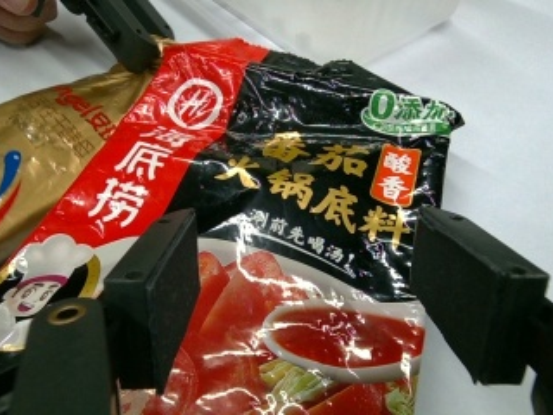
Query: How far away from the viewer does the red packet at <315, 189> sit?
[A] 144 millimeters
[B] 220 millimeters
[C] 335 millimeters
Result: [A]
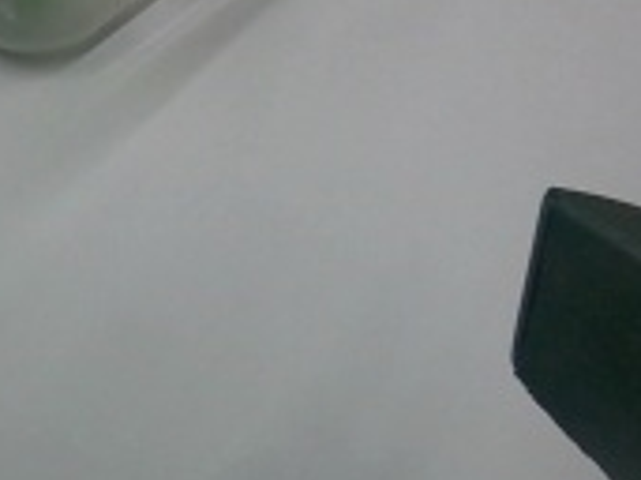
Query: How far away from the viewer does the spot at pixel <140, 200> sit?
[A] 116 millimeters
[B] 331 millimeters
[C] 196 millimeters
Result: [C]
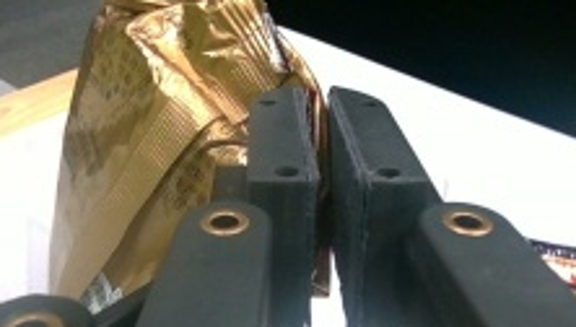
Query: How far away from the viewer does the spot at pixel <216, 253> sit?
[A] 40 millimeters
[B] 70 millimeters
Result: [B]
